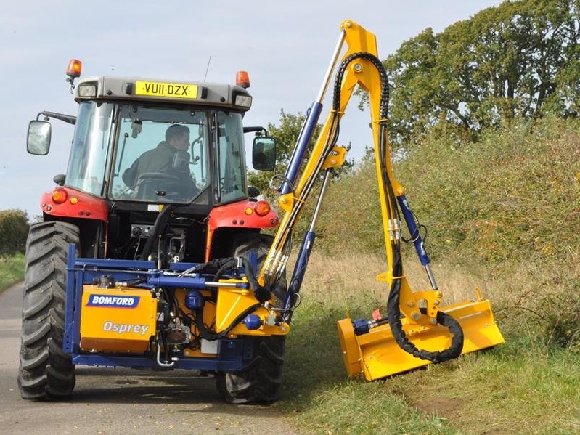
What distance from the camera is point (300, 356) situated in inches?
412

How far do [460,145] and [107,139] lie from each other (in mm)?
14228

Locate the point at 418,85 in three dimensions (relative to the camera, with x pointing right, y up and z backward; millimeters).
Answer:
(4587, 4718, -34904)

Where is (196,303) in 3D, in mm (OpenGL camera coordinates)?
(-799, -731, -8283)

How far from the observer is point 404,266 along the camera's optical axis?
15.7 m

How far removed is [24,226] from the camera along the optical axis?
44648 millimetres

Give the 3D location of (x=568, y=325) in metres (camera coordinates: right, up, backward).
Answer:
(2.60, -1.01, -9.10)

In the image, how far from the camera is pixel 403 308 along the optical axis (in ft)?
27.9

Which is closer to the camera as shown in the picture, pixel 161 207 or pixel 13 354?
pixel 161 207

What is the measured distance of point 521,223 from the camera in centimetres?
1288

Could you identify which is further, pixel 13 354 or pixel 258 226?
pixel 13 354

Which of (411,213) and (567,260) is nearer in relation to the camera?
(411,213)

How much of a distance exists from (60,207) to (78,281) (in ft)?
2.81

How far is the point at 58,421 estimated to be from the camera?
7.81 m

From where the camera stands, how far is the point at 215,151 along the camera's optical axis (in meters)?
9.31

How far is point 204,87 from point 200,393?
118 inches

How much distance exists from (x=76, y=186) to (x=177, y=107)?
1.23 m

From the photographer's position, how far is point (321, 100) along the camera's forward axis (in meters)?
8.70

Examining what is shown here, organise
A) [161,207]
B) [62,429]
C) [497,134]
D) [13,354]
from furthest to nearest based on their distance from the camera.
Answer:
1. [497,134]
2. [13,354]
3. [161,207]
4. [62,429]

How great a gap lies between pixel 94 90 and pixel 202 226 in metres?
1.65

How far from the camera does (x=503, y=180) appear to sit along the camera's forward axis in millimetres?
14752

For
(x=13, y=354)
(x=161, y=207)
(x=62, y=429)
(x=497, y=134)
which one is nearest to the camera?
(x=62, y=429)

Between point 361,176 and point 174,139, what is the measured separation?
14.3 m
